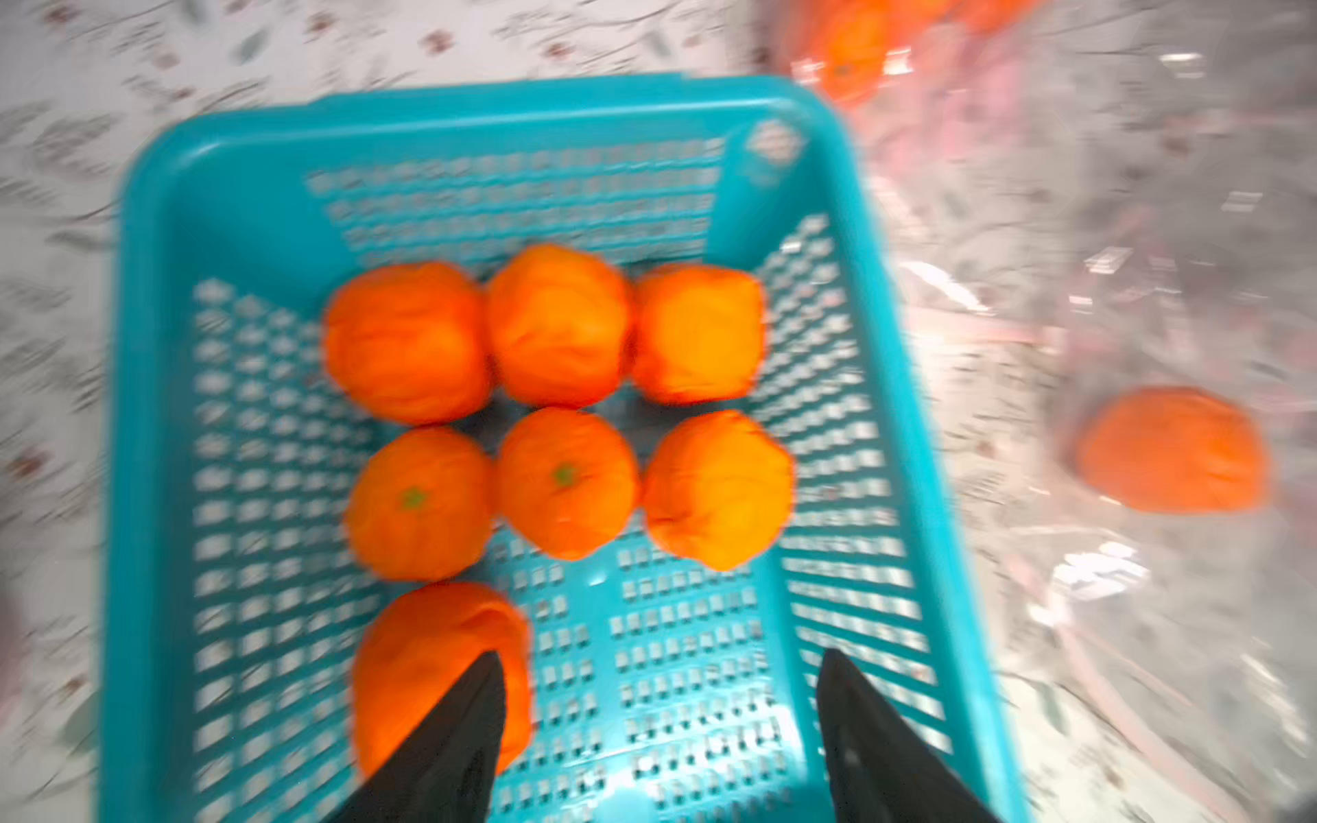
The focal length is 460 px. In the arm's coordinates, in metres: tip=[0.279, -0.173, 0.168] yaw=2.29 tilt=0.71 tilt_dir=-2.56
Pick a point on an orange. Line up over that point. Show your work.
Orange: at (569, 472)
Where the gripper would land: (624, 584)
Gap right in the image ~ -0.027 m
Gap up in the image ~ 0.047 m
Image right, in the arm's axes = (cos(yaw), sin(yaw)) = (cos(2.29), sin(2.29)) = (-0.659, 0.752)
Image up, in the arm's axes = (-sin(yaw), cos(yaw)) = (-0.752, -0.659)
Move = gap right * image right + gap up * image up = -0.027 * (-0.659, 0.752) + 0.047 * (-0.752, -0.659) = (-0.018, -0.051) m
Goal = tip + move = (0.279, -0.173) + (-0.018, -0.051) = (0.261, -0.224) m
Distance to move = sqrt((-0.018)**2 + (-0.051)**2) = 0.054 m
Already lined up (within 0.02 m)? 0.054 >= 0.02, so no
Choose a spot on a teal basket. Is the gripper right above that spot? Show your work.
Teal basket: at (642, 169)
Where the gripper would land: (624, 584)
Gap right in the image ~ 0.001 m
Gap up in the image ~ 0.165 m
Image right, in the arm's axes = (cos(yaw), sin(yaw)) = (cos(2.29), sin(2.29)) = (-0.659, 0.752)
Image up, in the arm's axes = (-sin(yaw), cos(yaw)) = (-0.752, -0.659)
Move = gap right * image right + gap up * image up = 0.001 * (-0.659, 0.752) + 0.165 * (-0.752, -0.659) = (-0.125, -0.108) m
Goal = tip + move = (0.279, -0.173) + (-0.125, -0.108) = (0.154, -0.281) m
Distance to move = sqrt((-0.125)**2 + (-0.108)**2) = 0.165 m
Lined up (within 0.02 m)? 0.165 >= 0.02, so no
